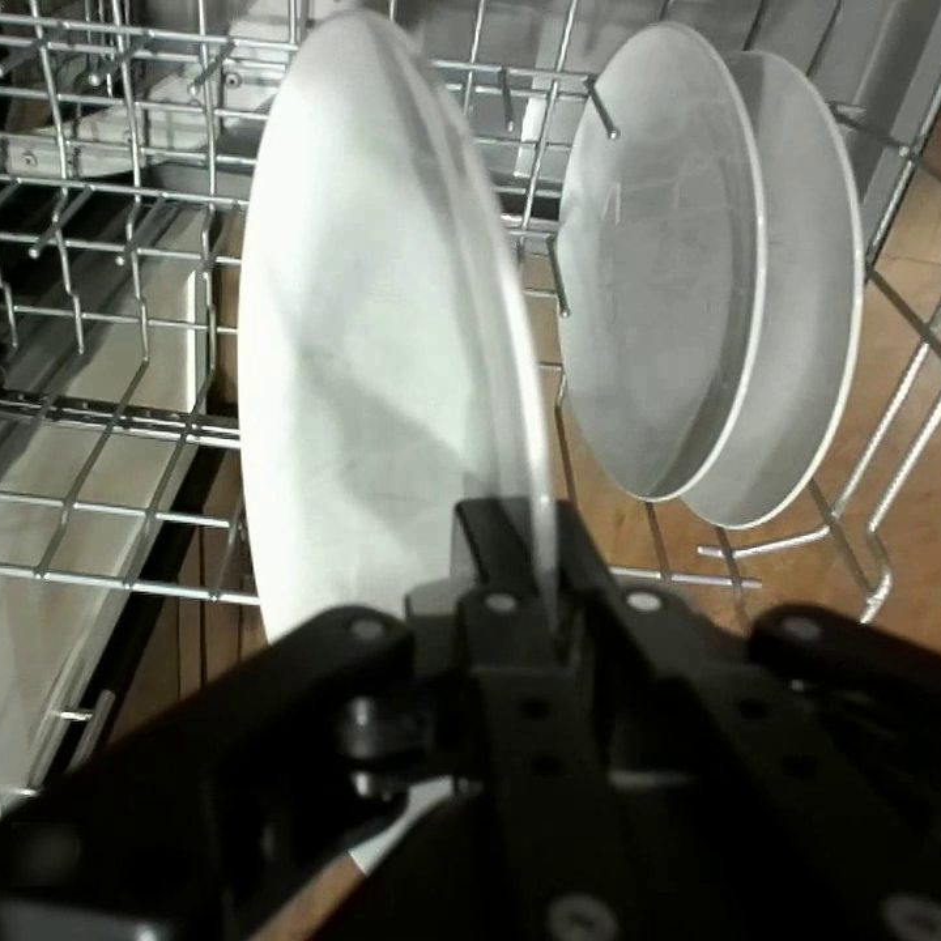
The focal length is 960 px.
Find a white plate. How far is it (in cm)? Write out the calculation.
Location: (770, 455)
Endpoints: (761, 521), (806, 76)
Size in pixels = √((806 - 761)² + (521 - 76)²) = 447 px
Actual size ≈ 16.6 cm
Distance from the camera = focal length · actual size / size in pixels = 960 · 16.6 / 447 = 35.7 cm
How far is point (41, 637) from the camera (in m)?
0.733
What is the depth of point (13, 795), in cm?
74.7
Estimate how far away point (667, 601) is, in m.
0.128
